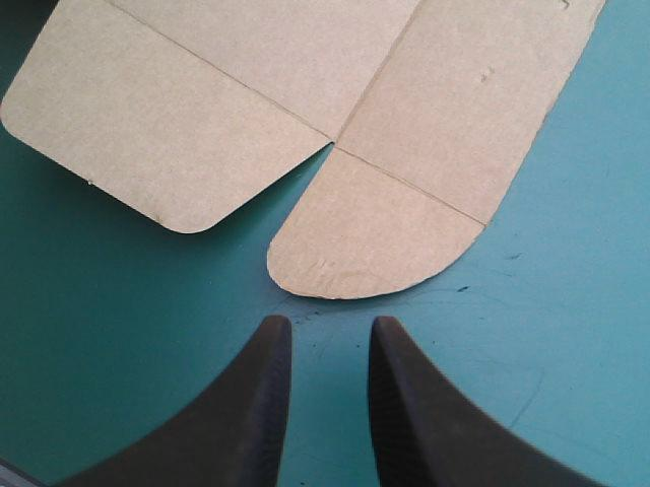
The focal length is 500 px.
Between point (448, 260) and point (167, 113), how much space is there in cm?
9.2

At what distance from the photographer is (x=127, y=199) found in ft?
0.45

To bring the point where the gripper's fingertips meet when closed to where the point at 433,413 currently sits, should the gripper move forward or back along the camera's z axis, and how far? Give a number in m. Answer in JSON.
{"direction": "back", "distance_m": 0.044}

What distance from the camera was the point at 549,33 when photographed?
0.16 metres

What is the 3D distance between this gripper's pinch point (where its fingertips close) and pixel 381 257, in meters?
0.03

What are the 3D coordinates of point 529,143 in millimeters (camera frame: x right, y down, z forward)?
(62, -23, 151)

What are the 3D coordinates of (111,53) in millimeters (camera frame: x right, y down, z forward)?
(-63, -50, 151)

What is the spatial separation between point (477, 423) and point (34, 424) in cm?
12.8

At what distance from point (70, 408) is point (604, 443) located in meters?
0.15

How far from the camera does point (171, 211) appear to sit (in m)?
0.14

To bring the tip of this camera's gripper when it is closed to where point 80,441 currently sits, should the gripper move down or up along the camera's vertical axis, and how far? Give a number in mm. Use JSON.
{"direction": "down", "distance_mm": 30}

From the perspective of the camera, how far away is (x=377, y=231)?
144mm

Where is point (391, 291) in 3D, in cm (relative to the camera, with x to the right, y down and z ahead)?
(1.9, 2.0, 13.9)

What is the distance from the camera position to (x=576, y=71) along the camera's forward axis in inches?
6.19

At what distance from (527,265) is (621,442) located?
5.0 centimetres

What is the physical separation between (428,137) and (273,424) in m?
0.10

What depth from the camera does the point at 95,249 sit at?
0.16 m

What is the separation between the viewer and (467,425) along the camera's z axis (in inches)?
2.98

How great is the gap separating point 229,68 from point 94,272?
75 millimetres

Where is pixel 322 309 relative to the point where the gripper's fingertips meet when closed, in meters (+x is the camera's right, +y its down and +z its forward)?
(-0.002, -0.006, 0.022)

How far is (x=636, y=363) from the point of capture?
0.14m

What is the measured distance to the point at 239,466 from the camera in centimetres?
6.3
